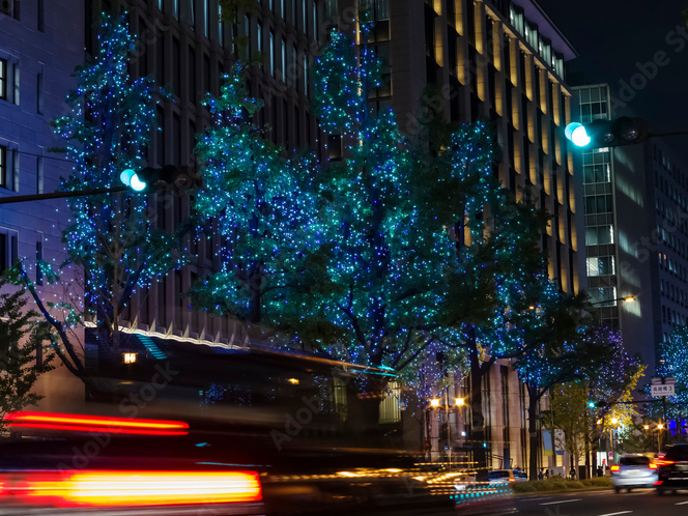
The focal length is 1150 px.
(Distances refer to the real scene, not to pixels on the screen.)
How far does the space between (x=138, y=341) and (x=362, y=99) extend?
79.3 ft

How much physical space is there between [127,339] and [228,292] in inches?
876

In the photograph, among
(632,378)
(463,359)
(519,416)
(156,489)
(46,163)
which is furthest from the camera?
(519,416)

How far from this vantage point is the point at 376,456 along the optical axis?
14.0 m

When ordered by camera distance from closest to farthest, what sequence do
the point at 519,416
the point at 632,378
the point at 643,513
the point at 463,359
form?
1. the point at 643,513
2. the point at 463,359
3. the point at 632,378
4. the point at 519,416

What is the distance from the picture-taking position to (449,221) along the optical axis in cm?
3348

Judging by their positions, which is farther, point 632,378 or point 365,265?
point 632,378

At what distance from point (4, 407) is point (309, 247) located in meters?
9.56

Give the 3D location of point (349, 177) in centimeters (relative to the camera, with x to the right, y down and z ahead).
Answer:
(17, -233, 3356)

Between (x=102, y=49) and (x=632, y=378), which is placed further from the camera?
(x=632, y=378)

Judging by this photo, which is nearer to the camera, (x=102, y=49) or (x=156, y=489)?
(x=156, y=489)

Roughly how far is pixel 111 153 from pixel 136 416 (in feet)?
76.0

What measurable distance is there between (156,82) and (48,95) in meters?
6.45

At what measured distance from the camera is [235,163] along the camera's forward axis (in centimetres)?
3429

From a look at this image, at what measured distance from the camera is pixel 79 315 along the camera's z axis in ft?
112

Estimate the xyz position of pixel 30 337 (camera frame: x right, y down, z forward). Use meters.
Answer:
(-9.03, 2.28, 33.59)

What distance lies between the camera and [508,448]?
74.8m

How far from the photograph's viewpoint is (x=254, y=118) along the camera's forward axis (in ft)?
178

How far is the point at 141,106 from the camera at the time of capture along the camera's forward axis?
3406 cm

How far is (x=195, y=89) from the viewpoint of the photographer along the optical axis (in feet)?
162

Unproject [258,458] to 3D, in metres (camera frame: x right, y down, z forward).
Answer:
(-0.90, 2.11, 12.21)

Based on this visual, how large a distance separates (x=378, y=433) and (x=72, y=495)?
14.8 ft

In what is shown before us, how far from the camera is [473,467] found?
17710 millimetres
